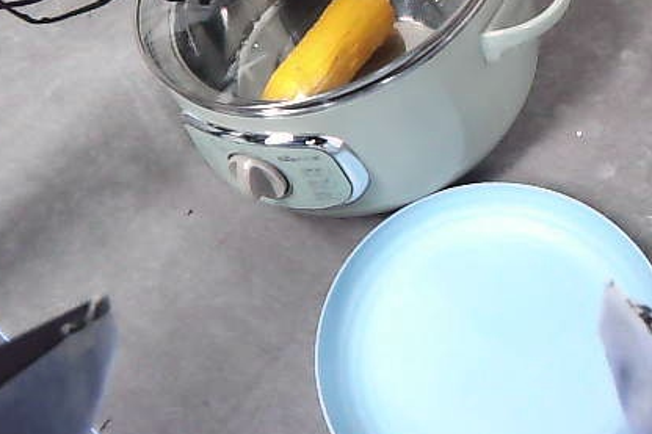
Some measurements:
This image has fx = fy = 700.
Shift needed to aim at the plate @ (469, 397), excluding any forward motion? Just 6.0 centimetres to the right and 18.8 centimetres down.
How big is the gap between the gripper tips and the corn? 35.3 centimetres from the fingertips.
Forward gap along the approach axis between gripper tips and the plate? 21.3 centimetres more.
